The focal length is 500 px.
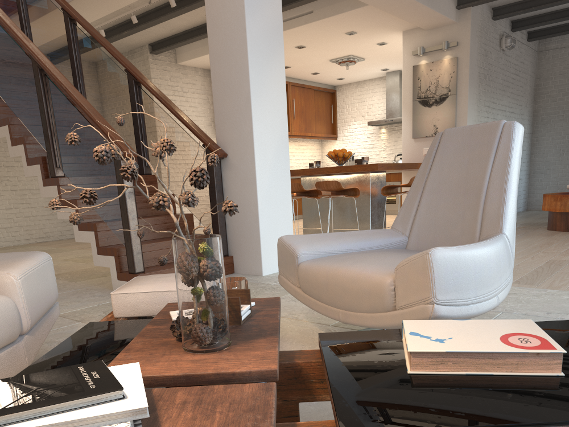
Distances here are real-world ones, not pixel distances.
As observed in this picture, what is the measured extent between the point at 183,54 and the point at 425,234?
734 cm

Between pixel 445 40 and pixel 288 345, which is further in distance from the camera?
pixel 445 40

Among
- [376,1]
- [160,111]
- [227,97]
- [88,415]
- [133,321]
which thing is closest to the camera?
[88,415]

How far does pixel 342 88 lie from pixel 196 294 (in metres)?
11.1

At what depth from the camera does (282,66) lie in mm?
4491

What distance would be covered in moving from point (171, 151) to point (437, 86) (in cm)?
703

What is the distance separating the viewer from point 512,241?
2.18 metres

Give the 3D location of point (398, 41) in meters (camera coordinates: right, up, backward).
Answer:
(1.78, 2.63, -8.37)

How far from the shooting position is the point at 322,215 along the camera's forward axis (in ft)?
21.0

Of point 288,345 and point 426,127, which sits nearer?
point 288,345

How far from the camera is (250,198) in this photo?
169 inches

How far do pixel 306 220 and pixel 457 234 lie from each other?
13.9 feet

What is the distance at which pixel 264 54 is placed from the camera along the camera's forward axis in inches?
170

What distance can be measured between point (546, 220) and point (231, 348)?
7.77 metres

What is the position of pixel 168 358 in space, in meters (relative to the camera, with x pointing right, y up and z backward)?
(-0.28, -0.34, -1.14)

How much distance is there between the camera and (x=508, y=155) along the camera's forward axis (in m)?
2.26

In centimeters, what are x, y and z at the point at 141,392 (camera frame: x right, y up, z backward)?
(-24, -30, -81)

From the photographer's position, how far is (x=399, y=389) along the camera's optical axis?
3.25ft

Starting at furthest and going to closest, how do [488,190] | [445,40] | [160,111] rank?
[445,40], [160,111], [488,190]

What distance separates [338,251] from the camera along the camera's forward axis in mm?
2460

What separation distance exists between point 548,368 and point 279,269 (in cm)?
155

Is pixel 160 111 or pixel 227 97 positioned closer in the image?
pixel 227 97

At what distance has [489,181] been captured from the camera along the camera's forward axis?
229cm
